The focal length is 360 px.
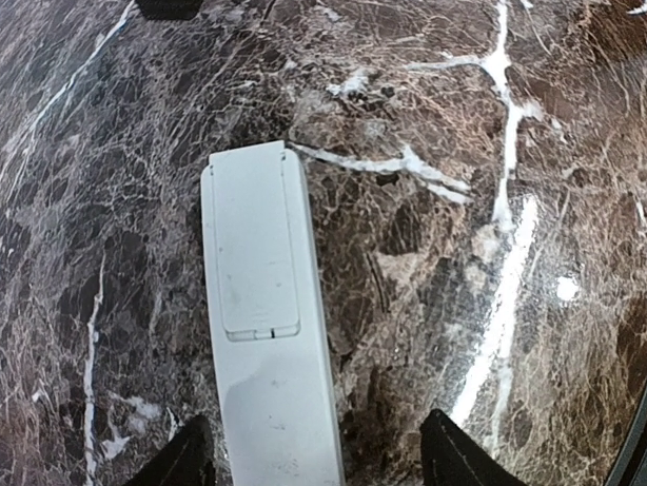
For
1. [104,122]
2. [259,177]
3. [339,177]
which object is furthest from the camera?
[104,122]

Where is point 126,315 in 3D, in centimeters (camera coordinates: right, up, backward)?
(-8.2, -3.1, -13.5)

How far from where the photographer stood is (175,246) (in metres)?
0.138

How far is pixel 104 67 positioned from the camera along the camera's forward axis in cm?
16.6

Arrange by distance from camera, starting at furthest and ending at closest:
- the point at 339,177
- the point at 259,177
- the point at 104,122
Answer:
the point at 104,122
the point at 339,177
the point at 259,177

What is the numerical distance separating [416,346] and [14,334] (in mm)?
200

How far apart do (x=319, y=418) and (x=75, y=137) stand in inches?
7.15

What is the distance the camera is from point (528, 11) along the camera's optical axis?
0.469 ft

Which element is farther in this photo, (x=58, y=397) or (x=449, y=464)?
(x=58, y=397)

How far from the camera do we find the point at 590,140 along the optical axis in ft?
0.416

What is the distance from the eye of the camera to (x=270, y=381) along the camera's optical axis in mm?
103

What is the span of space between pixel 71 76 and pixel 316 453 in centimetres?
23.9

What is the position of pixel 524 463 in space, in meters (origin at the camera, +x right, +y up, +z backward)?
(0.077, -0.084, -0.106)

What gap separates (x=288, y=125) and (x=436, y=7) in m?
0.099

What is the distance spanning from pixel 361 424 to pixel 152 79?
0.184 metres

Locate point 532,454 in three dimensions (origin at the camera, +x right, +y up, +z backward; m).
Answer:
(0.081, -0.081, -0.106)

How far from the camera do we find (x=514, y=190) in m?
0.127

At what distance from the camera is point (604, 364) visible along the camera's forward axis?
0.358 feet

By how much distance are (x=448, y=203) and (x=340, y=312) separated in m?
0.056

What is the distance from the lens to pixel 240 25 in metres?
0.158

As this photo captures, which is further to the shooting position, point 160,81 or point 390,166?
point 160,81

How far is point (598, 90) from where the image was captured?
13.1 centimetres

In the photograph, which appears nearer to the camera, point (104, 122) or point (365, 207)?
point (365, 207)
